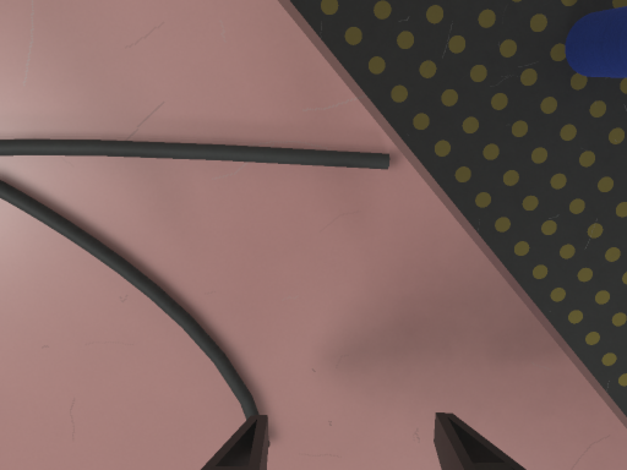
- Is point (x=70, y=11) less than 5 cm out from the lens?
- No
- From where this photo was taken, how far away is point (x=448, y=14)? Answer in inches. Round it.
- 31 in
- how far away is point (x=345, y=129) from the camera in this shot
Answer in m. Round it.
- 0.12 m
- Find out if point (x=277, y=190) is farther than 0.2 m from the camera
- No
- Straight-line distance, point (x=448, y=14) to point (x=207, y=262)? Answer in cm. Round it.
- 77 cm
